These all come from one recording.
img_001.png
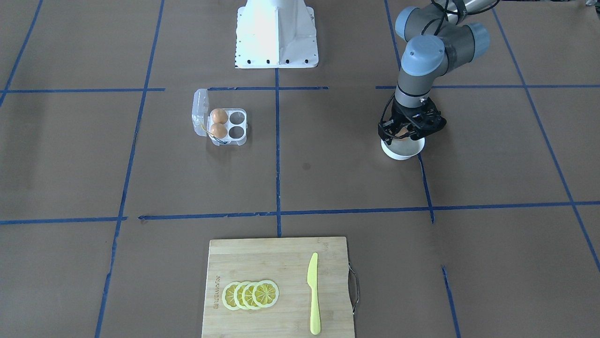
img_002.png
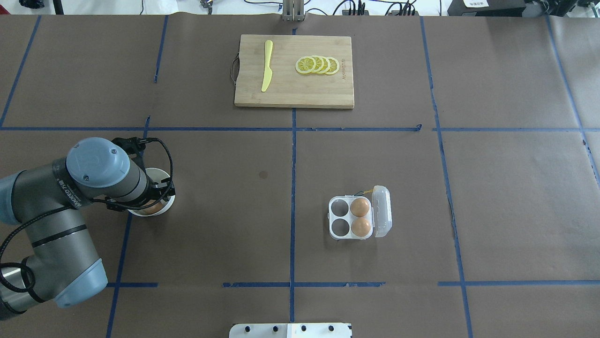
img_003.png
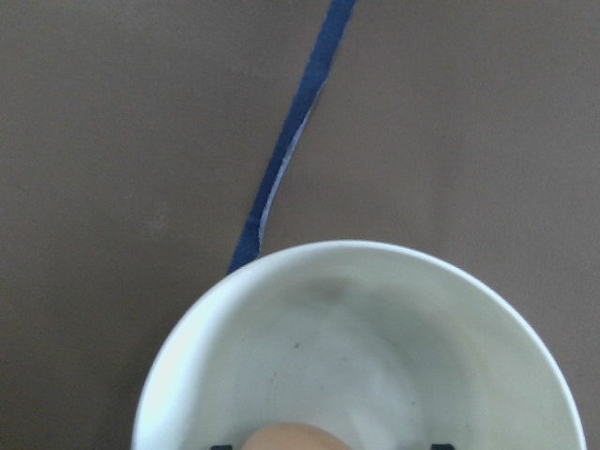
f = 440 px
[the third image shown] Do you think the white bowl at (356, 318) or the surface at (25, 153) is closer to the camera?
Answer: The white bowl at (356, 318)
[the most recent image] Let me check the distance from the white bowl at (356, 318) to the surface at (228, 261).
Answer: 5.5 centimetres
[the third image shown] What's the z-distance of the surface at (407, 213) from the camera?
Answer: 17.0 centimetres
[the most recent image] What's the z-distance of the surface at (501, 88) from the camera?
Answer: 17.0 centimetres
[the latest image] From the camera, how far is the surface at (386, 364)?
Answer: 16.1 centimetres
